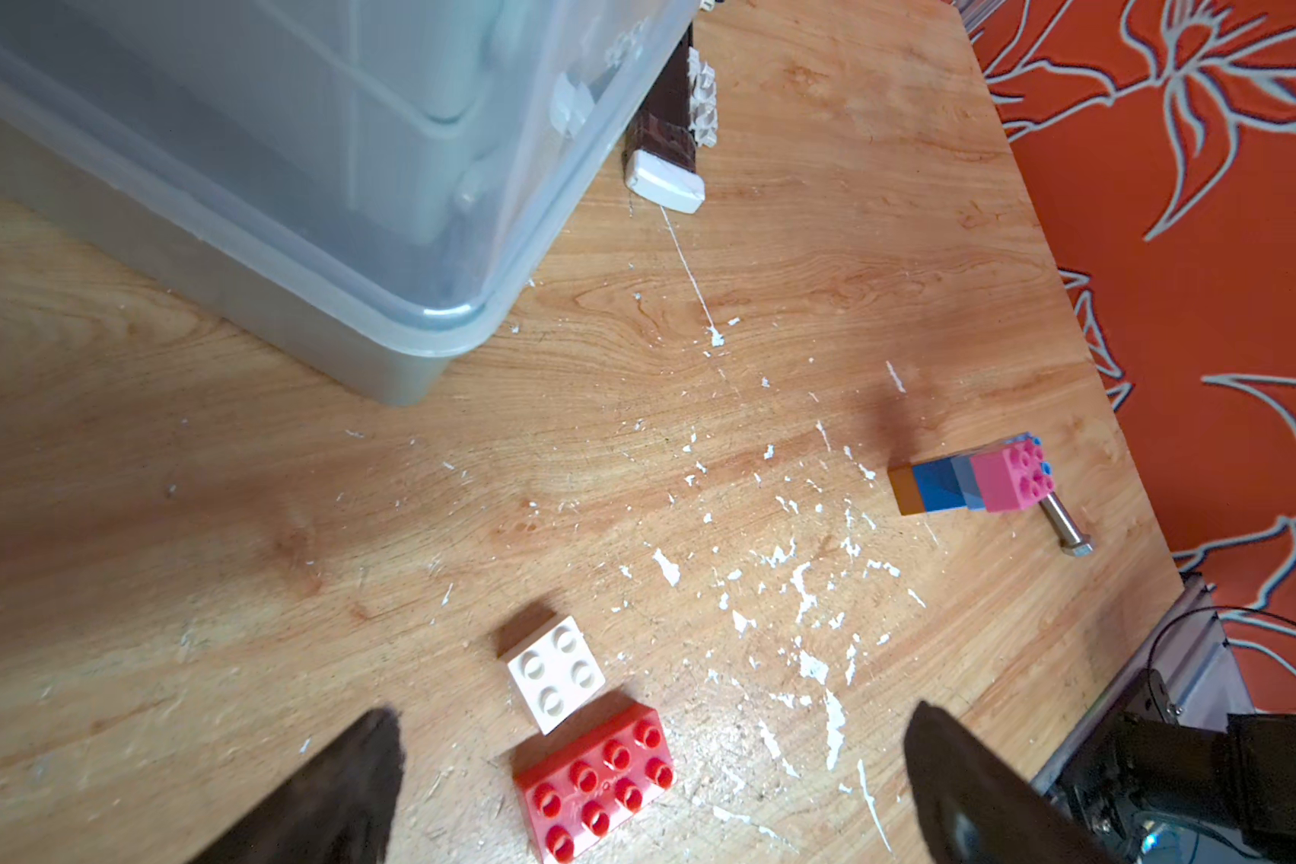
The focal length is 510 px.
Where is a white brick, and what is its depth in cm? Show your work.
Location: (555, 671)
Edges: (521, 695), (592, 654)
Span in pixels = sqrt((592 - 521)**2 + (695 - 654)**2) = 82 px
Real span ~ 3.3 cm
Depth = focal length * real span / span in pixels = 510 * 3.3 / 82 = 20.5 cm
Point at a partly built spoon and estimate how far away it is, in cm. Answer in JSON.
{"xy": [969, 482], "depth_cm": 30.7}
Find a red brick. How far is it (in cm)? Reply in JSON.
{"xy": [596, 788], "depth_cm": 21.2}
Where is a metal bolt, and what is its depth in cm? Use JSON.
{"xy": [1064, 523], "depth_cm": 45.9}
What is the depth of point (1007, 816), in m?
0.068
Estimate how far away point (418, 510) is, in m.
0.224
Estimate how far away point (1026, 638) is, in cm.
40.9
